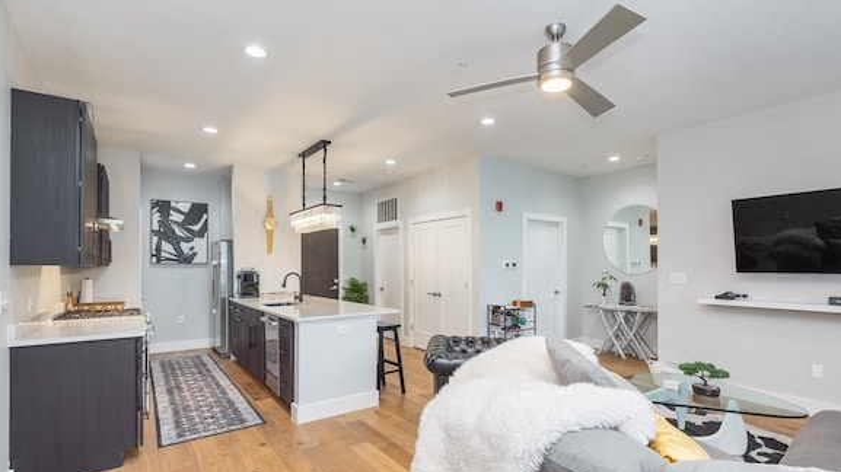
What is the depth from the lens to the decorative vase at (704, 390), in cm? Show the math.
Opposite edges: (691, 387), (720, 392)
Actual size across the view ≈ 18.5 cm
Size in pixels = √((720 - 691)² + (392 - 387)²) = 29 px
Focal length ≈ 430 px
Distance = focal length · actual size / size in pixels = 430 · 18.5 / 29 = 274.3 cm
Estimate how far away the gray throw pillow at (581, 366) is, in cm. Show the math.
Opposite edges: (547, 337), (617, 387)
Actual size across the view ≈ 37.1 cm
Size in pixels = √((617 - 547)² + (387 - 337)²) = 86 px
Distance = focal length · actual size / size in pixels = 430 · 37.1 / 86 = 185.5 cm
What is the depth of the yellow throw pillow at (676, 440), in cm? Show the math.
Opposite edges: (654, 417), (710, 458)
Actual size across the view ≈ 22.6 cm
Size in pixels = √((710 - 654)² + (458 - 417)²) = 69 px
Distance = focal length · actual size / size in pixels = 430 · 22.6 / 69 = 140.8 cm
